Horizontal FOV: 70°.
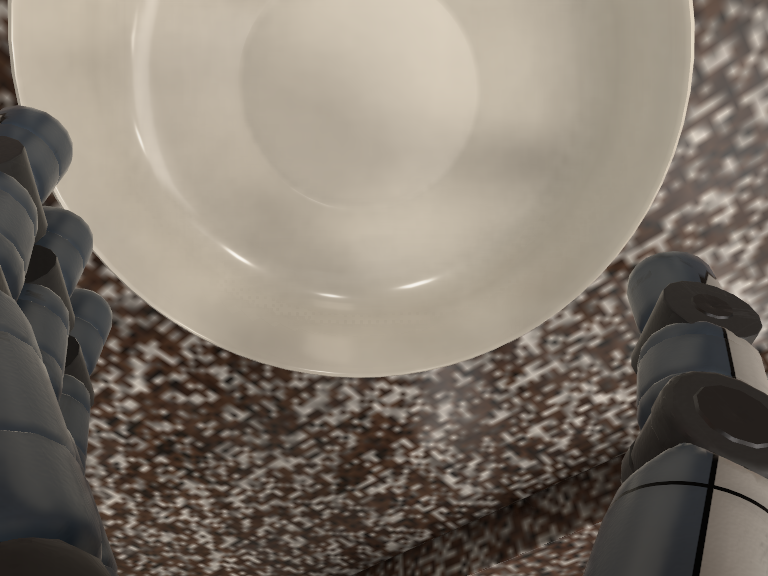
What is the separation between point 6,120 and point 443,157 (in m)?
0.152

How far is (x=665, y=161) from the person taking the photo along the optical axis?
0.574 ft

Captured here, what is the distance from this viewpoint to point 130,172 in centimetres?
20.1

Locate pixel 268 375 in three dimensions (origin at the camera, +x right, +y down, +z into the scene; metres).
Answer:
(-0.063, 0.048, 0.300)

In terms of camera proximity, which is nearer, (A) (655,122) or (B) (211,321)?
(A) (655,122)

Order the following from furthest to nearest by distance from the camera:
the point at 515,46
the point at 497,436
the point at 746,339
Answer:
the point at 497,436 > the point at 515,46 > the point at 746,339

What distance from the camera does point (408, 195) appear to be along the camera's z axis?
23.0cm

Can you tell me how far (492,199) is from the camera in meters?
0.225

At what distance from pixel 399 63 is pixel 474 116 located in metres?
0.035

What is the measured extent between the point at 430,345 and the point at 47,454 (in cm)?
18.7

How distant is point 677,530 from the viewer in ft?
0.230

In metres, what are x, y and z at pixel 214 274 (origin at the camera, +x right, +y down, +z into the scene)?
(-0.069, -0.006, 0.225)

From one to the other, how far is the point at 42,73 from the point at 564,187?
179 millimetres

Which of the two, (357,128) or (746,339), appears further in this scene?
(357,128)

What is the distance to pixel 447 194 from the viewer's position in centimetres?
22.8

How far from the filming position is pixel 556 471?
1.165 ft

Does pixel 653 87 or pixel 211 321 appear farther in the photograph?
pixel 211 321

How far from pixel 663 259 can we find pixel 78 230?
0.448 feet

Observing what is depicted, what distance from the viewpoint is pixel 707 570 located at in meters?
0.065

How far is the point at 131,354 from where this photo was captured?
0.289 metres

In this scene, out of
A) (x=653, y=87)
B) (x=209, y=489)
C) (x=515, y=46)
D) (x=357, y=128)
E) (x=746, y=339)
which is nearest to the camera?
(x=746, y=339)

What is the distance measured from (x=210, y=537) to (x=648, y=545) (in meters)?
0.387

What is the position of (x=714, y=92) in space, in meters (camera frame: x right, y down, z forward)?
(0.129, -0.076, 0.215)
